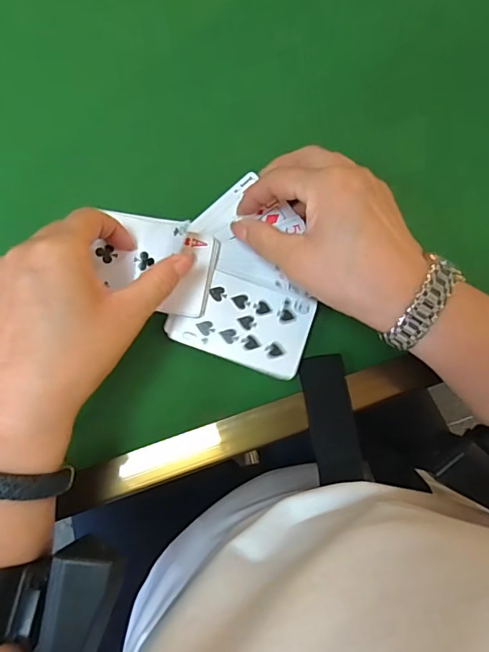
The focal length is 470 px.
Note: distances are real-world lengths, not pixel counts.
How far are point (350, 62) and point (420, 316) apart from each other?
24.1 centimetres

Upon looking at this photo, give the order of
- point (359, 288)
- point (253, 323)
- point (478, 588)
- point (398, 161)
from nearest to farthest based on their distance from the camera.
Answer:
point (478, 588) < point (359, 288) < point (253, 323) < point (398, 161)

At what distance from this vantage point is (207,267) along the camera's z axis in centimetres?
32.9

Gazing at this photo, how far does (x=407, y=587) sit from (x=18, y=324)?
0.22m

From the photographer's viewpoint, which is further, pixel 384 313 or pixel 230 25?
pixel 230 25

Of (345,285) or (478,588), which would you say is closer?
(478,588)

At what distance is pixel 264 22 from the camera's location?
38.5cm

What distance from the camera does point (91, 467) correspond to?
1.070 ft

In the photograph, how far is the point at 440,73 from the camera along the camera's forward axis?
37.4 cm

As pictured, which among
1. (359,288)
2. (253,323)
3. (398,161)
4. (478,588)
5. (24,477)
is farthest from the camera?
(398,161)

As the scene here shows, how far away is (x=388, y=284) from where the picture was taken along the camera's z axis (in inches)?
9.90

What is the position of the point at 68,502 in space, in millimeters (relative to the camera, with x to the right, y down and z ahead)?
(-119, 120, 314)

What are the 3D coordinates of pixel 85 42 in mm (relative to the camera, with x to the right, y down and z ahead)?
(-129, -229, 375)

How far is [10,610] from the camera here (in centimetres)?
22.4

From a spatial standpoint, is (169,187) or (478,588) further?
(169,187)

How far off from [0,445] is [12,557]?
0.176 feet

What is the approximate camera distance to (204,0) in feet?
1.28

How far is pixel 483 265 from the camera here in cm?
35.1

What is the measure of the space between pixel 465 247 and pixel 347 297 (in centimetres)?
14.7

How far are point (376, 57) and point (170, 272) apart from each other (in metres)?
0.26

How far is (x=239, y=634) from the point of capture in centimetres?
19.7

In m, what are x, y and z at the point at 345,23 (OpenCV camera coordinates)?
(0.083, -0.247, 0.380)

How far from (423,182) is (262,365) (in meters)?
0.19
